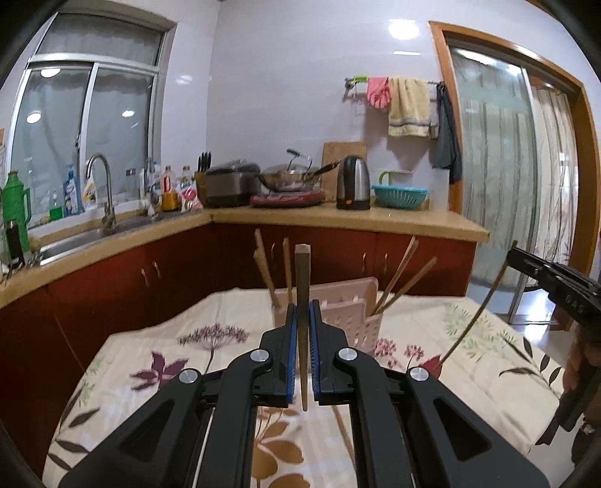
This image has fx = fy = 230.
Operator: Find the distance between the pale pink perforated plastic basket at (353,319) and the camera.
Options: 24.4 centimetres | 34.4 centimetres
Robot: 34.4 centimetres
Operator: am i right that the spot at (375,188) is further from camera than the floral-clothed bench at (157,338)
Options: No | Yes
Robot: Yes
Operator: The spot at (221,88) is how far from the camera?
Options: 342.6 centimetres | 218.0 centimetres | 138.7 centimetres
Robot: 138.7 centimetres
